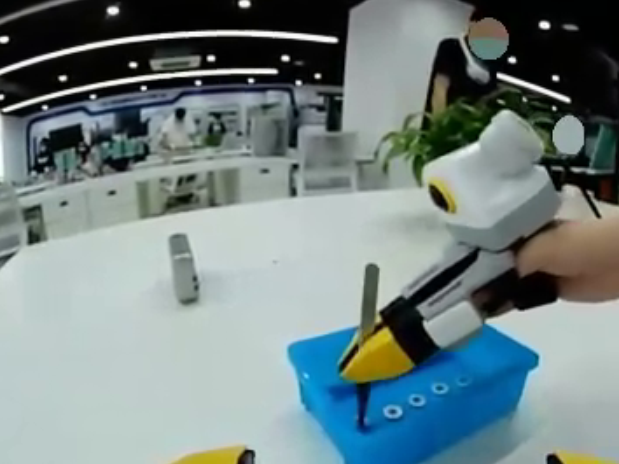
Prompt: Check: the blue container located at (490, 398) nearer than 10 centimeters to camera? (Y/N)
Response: N

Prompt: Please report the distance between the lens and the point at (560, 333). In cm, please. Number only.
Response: 34

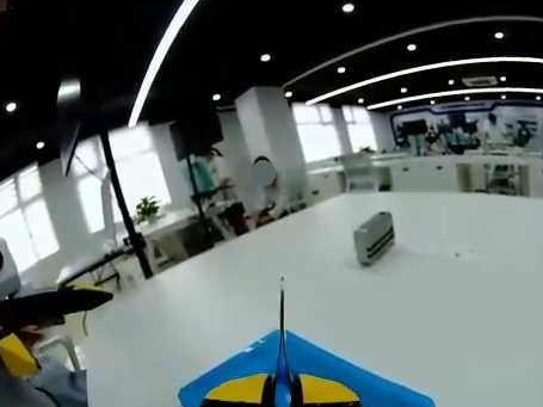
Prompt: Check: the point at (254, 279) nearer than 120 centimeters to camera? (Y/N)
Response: Y

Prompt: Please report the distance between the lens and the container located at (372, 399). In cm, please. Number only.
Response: 13

